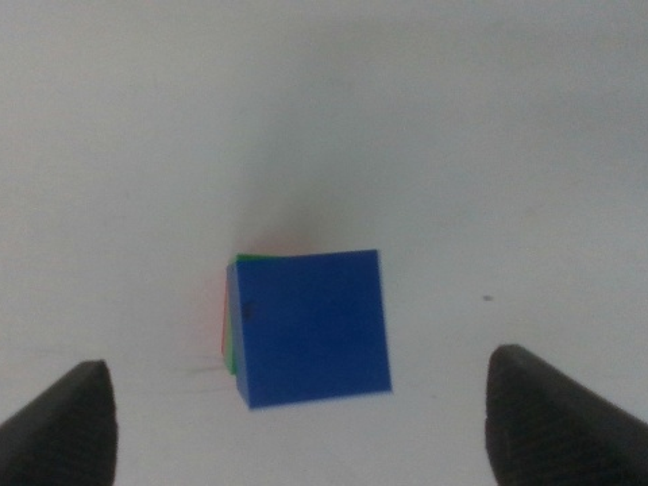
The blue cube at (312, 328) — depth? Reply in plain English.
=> The blue cube at (312, 328) has a depth from the camera of 0.219 m.
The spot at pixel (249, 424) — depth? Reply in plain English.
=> The spot at pixel (249, 424) has a depth from the camera of 0.338 m.
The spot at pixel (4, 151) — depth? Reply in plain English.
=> The spot at pixel (4, 151) has a depth from the camera of 0.322 m.
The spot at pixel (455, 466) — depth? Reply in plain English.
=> The spot at pixel (455, 466) has a depth from the camera of 0.363 m.
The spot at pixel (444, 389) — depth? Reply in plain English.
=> The spot at pixel (444, 389) has a depth from the camera of 0.366 m.
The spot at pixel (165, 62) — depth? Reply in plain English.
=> The spot at pixel (165, 62) has a depth from the camera of 0.345 m.
